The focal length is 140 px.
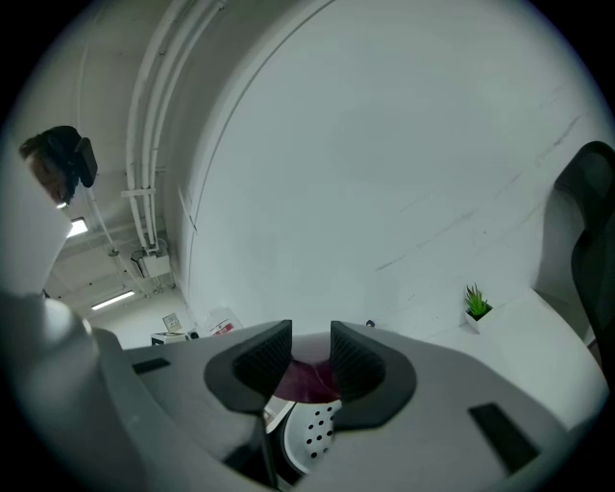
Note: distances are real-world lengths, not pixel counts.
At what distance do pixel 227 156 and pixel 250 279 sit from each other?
0.75 meters

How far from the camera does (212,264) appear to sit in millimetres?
1140

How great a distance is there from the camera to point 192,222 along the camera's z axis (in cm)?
121.0

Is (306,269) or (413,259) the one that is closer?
(413,259)

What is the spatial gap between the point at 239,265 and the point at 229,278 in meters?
0.25

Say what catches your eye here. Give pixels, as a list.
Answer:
- lid (307, 382)

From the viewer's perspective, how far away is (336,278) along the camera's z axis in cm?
50.6

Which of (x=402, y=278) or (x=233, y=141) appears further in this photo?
(x=233, y=141)

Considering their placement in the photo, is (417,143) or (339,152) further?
(339,152)

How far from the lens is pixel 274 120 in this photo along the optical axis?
481 mm

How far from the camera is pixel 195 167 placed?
106.3 cm

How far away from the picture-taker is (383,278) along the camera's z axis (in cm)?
41.4

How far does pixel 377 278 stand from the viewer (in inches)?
16.77

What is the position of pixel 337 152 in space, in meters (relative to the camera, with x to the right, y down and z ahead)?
(0.085, -0.300, 0.396)

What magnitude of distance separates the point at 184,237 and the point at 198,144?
47.92 inches

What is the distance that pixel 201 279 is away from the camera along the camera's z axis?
1.50m

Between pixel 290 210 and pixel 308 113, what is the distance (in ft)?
1.21

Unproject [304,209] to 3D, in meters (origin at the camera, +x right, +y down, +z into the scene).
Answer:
(-0.023, -0.145, 0.511)
